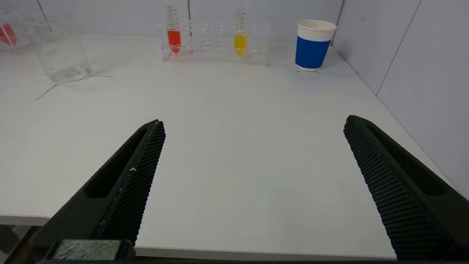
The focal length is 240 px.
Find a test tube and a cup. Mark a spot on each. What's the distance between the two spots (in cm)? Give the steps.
Test tube: at (173, 12), depth ≈ 59.6 cm
Cup: at (316, 30), depth ≈ 45.4 cm
Offset across the image ≈ 33.0 cm
Depth offset = 59.6 - 45.4 = 14.2 cm
Total distance = √(offset across the image² + depth offset²) = √(33.0² + 14.2²) = 35.9 cm
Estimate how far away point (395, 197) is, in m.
0.083
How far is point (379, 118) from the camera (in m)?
0.386
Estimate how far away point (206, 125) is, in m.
0.353
